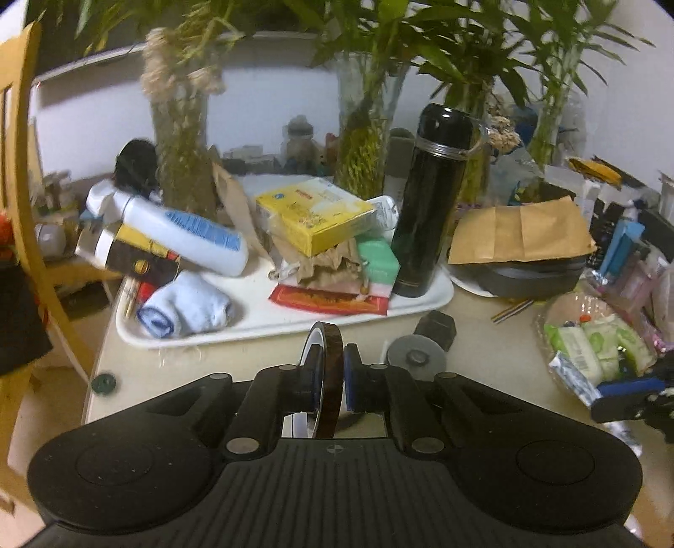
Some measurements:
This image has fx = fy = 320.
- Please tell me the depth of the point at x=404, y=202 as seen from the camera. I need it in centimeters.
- Looking through the camera, the point at x=404, y=202 is about 35.3 centimeters away.
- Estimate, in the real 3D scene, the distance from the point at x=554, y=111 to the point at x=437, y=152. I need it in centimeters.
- The distance from the point at x=554, y=111 to the point at x=437, y=152 is 49.0 centimeters.
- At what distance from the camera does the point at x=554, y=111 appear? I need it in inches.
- The camera is separated from the point at x=554, y=111 by 19.2 inches.
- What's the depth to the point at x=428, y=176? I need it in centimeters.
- Looking through the camera, the point at x=428, y=176 is about 31.5 centimeters away.
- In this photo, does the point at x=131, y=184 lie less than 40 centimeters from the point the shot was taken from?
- no
